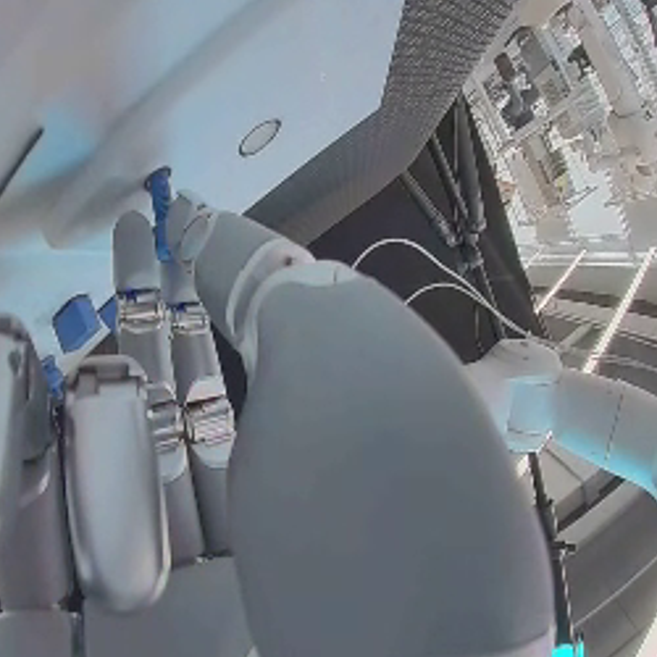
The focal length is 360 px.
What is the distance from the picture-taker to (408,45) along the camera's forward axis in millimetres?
187

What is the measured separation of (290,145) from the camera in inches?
7.92

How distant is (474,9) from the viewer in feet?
0.606

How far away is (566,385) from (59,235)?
55.6 cm

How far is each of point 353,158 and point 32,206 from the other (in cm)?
29.9

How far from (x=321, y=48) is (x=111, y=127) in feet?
0.296

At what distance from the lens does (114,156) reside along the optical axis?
95 mm

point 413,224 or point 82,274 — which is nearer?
point 82,274

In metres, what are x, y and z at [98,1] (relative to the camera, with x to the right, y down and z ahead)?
(-0.037, -0.046, 0.043)

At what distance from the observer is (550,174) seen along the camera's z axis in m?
3.051

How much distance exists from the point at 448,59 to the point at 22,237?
28.6 cm

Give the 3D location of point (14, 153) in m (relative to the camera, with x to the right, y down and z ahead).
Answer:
(-0.059, -0.028, 0.048)

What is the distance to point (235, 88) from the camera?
0.113m

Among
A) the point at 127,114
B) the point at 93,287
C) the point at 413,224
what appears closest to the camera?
the point at 127,114

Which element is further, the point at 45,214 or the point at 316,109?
the point at 316,109

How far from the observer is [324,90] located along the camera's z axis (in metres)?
0.169

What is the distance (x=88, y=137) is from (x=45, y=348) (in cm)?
14.4

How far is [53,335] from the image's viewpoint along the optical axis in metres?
0.164

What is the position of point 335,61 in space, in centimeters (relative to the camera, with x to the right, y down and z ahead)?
(0.6, -9.9, 15.0)

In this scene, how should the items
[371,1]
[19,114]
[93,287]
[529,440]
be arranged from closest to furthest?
1. [19,114]
2. [371,1]
3. [93,287]
4. [529,440]

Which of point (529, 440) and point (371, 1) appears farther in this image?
point (529, 440)

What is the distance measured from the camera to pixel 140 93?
0.081 metres

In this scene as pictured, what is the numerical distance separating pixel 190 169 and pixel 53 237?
61 millimetres
